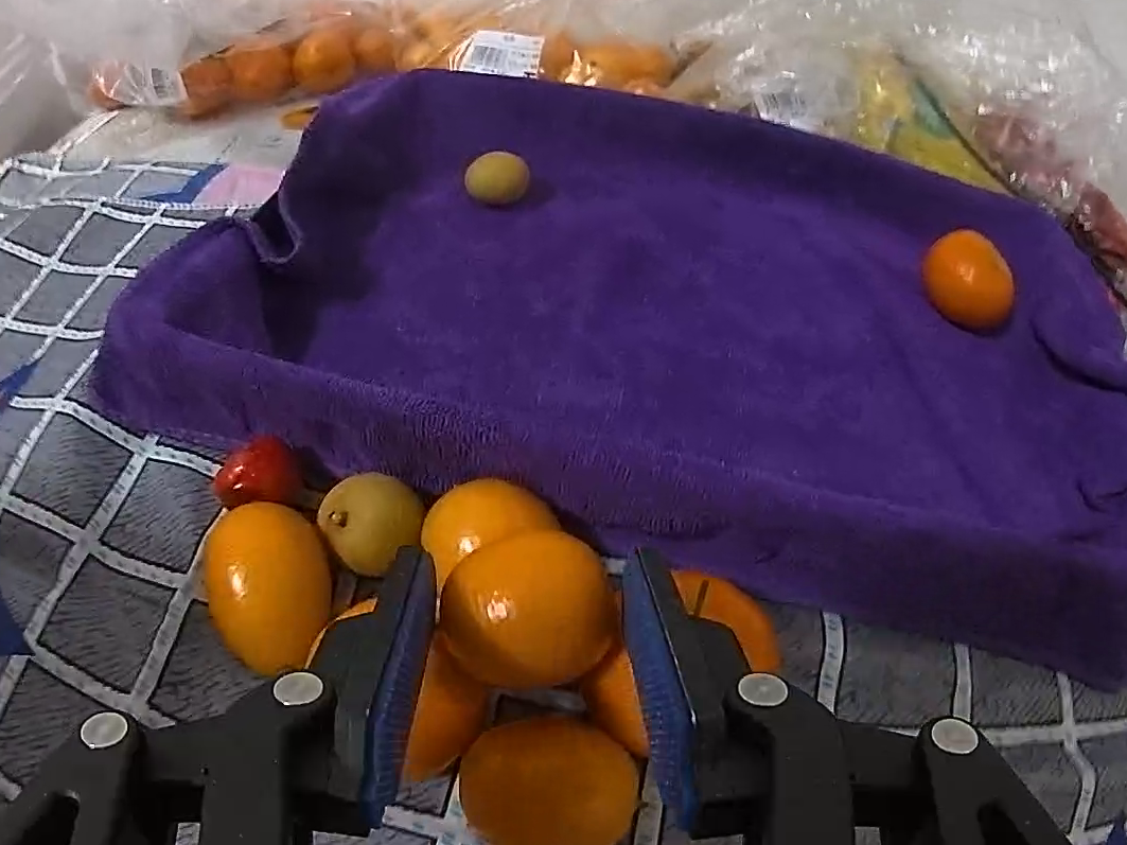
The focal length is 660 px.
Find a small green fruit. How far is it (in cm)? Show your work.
Position in the image: (496, 178)
Edges: (464, 179), (530, 179)
Span in pixels = 530 − 464 = 66 px
True span ≈ 2.7 cm
Depth = focal length × true span / span in pixels = 660 × 2.7 / 66 = 27.0 cm
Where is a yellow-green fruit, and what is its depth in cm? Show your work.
Position in the image: (372, 523)
Edges: (333, 551), (410, 488)
Span in pixels = √((410 − 333)² + (551 − 488)²) = 99 px
True span ≈ 2.4 cm
Depth = focal length × true span / span in pixels = 660 × 2.4 / 99 = 16.0 cm
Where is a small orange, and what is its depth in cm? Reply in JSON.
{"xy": [968, 279], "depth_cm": 21.4}
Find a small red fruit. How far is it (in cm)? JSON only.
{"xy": [256, 472], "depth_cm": 16.0}
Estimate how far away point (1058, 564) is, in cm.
12.5
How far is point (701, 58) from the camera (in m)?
0.314
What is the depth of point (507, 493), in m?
0.149
